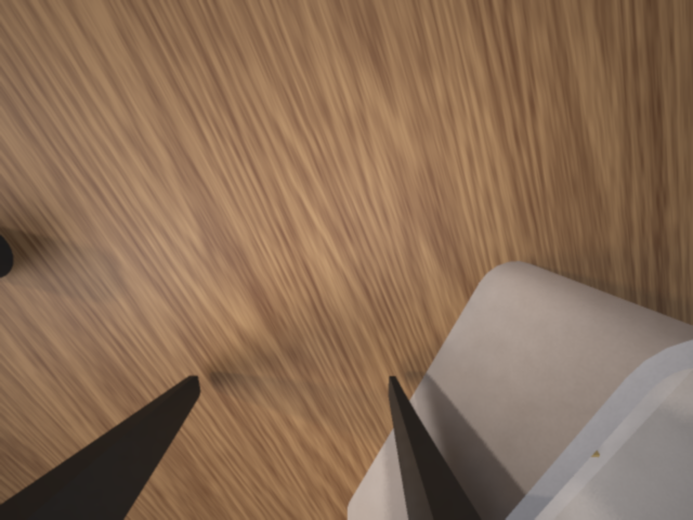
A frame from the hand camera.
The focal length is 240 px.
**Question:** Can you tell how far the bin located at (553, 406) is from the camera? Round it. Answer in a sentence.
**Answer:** Its depth is about 6 centimetres.

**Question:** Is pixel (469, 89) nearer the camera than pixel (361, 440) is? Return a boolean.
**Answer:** True

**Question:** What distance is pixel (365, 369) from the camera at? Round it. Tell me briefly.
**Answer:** 12 centimetres from the camera.

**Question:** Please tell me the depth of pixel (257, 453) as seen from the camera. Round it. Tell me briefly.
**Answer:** Roughly 13 centimetres.

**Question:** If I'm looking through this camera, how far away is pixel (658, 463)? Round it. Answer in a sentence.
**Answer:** Pixel (658, 463) sits about 12 centimetres away.

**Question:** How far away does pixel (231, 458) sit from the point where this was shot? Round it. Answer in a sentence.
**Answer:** I'd estimate 13 centimetres.

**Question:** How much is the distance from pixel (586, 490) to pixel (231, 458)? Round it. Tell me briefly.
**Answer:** Just about 20 centimetres.

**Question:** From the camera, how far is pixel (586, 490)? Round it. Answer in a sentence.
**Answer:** Its depth is about 14 centimetres.

